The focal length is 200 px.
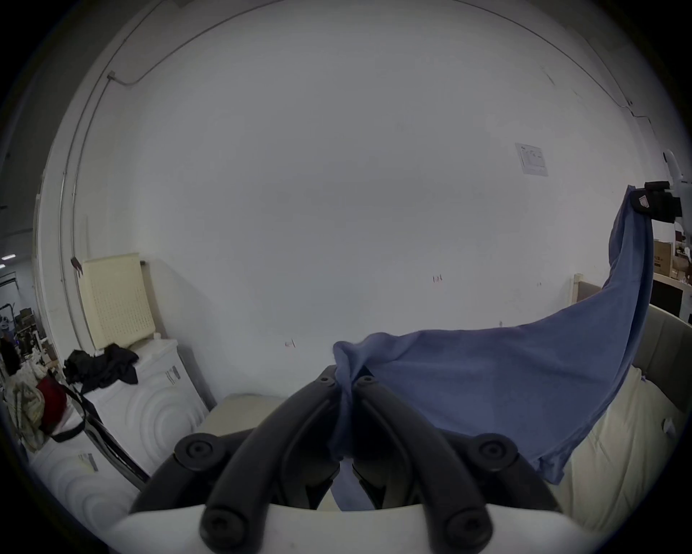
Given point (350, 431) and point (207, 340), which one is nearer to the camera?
point (350, 431)

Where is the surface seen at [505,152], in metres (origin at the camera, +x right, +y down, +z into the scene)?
(0.724, -0.573, 0.632)

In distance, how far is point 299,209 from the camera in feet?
2.368

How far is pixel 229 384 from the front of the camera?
0.883 meters

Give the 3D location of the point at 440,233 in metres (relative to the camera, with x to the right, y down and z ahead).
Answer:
(0.356, -0.168, 0.716)

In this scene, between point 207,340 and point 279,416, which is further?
point 207,340

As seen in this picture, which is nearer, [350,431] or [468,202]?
[350,431]

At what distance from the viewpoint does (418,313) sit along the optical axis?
0.772 meters

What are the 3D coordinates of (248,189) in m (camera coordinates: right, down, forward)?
(-0.393, -0.352, 0.713)

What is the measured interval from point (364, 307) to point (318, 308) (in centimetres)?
17.7

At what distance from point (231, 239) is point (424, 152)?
0.844m

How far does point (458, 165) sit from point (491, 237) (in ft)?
1.065

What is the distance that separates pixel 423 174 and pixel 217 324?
1.094m

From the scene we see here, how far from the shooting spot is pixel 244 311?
2.639ft

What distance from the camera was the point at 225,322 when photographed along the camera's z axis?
820 mm

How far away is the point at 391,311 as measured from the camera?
0.774m

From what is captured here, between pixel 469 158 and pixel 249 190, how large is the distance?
35.64 inches

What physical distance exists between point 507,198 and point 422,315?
0.649 m

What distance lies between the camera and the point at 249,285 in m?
0.783

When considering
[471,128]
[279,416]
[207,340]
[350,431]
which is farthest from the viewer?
[207,340]

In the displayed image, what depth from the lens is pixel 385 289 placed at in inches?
29.92

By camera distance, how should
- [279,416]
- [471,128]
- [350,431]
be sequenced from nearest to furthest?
[279,416]
[350,431]
[471,128]

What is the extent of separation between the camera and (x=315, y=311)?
788mm
